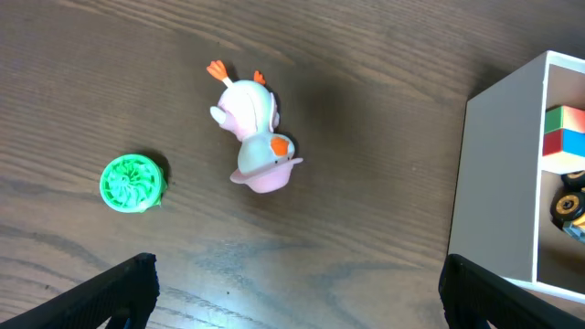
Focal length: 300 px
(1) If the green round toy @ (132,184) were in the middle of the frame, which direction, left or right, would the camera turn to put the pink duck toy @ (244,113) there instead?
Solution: Right
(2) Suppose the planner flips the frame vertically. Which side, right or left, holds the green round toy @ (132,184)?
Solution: Left
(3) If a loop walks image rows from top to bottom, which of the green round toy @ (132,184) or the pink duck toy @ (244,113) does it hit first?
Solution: The pink duck toy
